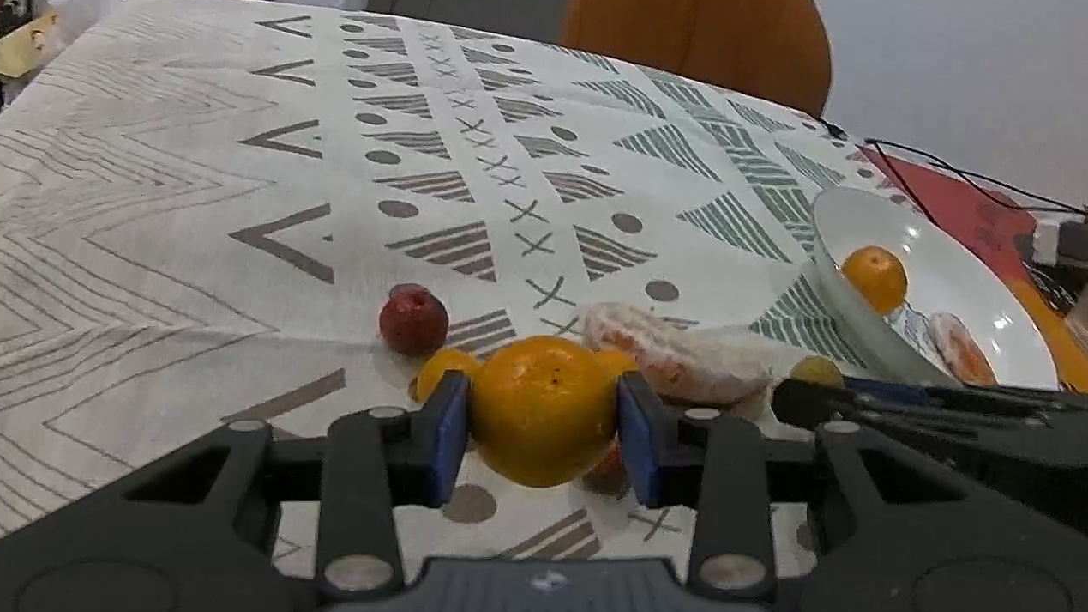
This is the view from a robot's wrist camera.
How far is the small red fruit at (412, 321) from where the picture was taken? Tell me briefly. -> Approximately 224 millimetres.
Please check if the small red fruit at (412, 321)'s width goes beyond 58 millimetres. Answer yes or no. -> No
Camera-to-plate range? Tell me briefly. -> Maybe 406 millimetres.
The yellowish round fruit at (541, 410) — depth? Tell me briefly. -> Estimated at 131 millimetres.
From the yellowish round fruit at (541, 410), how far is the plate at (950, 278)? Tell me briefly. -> Roughly 407 millimetres.
